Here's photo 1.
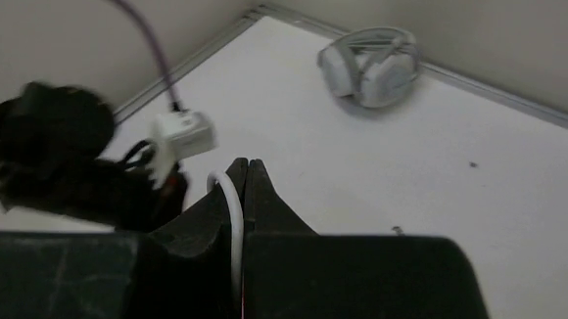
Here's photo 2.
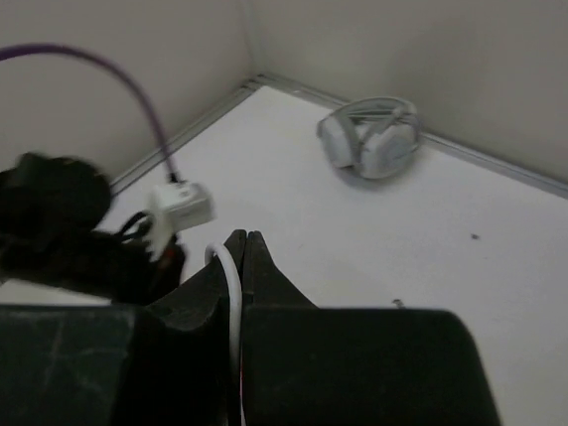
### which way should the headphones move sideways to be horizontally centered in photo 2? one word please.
Left.

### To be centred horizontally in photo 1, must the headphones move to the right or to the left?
Left.

